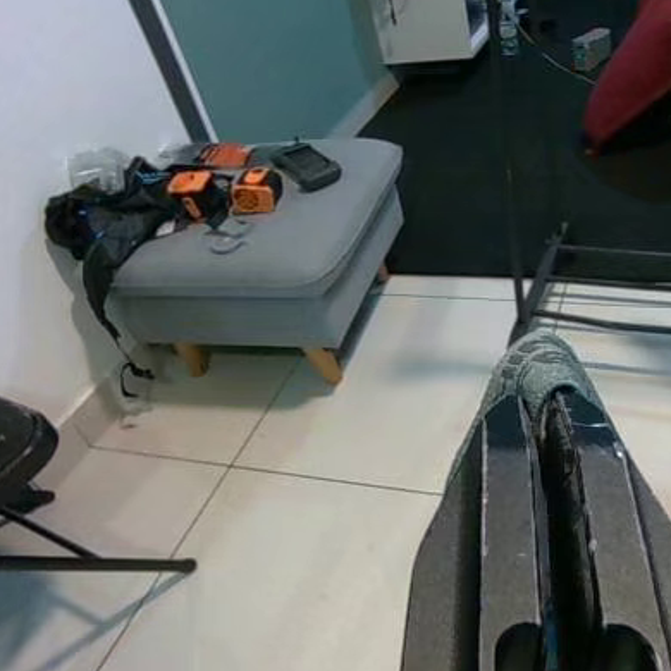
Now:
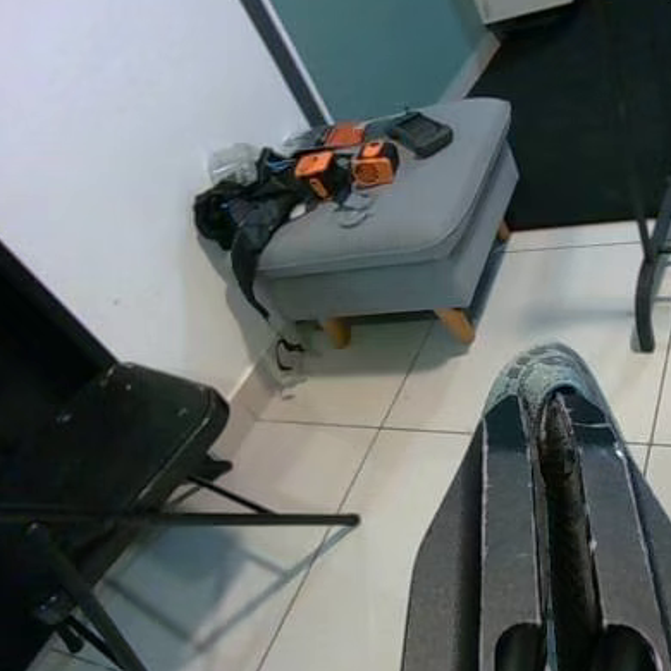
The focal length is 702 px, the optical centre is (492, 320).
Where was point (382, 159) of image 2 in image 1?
[265, 187]
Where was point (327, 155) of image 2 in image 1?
[205, 175]
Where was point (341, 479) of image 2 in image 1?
[180, 520]
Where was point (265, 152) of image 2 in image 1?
[137, 161]
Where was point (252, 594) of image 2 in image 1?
[58, 647]
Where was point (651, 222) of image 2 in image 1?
[527, 283]
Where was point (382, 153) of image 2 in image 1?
[265, 182]
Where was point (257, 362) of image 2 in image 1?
[98, 384]
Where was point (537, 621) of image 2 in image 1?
on the gripper
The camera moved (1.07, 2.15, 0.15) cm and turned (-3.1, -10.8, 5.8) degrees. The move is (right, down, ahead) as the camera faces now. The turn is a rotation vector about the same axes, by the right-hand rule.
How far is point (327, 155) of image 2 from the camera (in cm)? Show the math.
Same point in image 1: (205, 175)
Lens distortion: small
With the camera's turn undone = (205, 175) rotated by (3.1, 10.8, -5.8) degrees = (333, 167)
Disparity in y = 167 − 155 = 12 px
Pixels from centre = 167 − 320 = -153 px
Depth = (focal length × move down − pixels from centre × move ahead) ÷ disparity = (702 × 2.15 − (-153) × 0.15) ÷ 12 = (1509.3 − (-22.95)) ÷ 12 = 1532.25 ÷ 12 = 127.7 cm
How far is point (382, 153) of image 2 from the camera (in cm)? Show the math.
Same point in image 1: (265, 182)
Lens distortion: small
With the camera's turn undone = (265, 182) rotated by (3.1, 10.8, -5.8) degrees = (388, 165)
Disparity in y = 165 − 153 = 12 px
Pixels from centre = 165 − 320 = -155 px
Depth = (focal length × move down − pixels from centre × move ahead) ÷ disparity = (702 × 2.15 − (-155) × 0.15) ÷ 12 = (1509.3 − (-23.25)) ÷ 12 = 1532.55 ÷ 12 = 127.7 cm
